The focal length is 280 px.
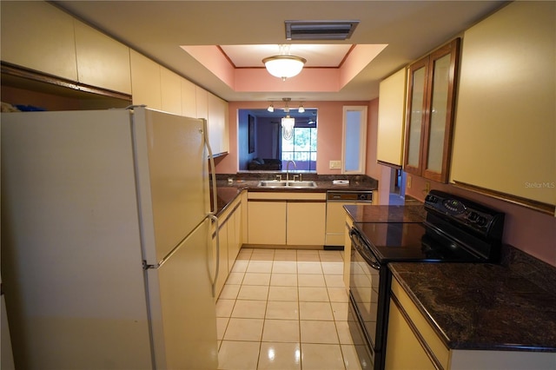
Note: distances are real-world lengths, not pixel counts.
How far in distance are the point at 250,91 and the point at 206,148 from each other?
1972mm

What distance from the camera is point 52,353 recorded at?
1.11 m

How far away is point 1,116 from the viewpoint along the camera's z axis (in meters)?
0.95

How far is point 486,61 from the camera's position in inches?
49.1

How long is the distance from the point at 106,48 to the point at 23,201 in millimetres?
915

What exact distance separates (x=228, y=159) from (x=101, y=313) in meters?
3.34

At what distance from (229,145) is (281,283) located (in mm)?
2252

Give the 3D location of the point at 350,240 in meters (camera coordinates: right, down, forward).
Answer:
(0.61, 0.46, 2.34)

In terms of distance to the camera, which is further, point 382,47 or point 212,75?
point 212,75

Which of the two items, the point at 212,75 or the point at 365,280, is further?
the point at 212,75

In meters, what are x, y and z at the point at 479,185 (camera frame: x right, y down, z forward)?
(0.93, 0.00, 1.29)

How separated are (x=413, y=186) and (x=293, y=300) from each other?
1561 mm

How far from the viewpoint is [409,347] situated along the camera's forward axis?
1.20 metres

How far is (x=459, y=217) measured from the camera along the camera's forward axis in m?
1.67

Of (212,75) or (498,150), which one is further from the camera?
(212,75)

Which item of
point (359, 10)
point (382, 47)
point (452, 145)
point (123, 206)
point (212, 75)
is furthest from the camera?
point (212, 75)

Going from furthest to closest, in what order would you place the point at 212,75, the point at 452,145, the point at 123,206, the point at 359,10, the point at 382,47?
the point at 212,75, the point at 382,47, the point at 452,145, the point at 359,10, the point at 123,206

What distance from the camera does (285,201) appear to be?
369cm

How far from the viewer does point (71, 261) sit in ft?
3.40

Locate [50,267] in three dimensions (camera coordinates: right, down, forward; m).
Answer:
(-0.85, 0.31, 1.04)

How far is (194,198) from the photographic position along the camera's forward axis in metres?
1.40

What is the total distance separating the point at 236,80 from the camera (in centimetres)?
327

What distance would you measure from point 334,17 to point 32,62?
4.26 feet
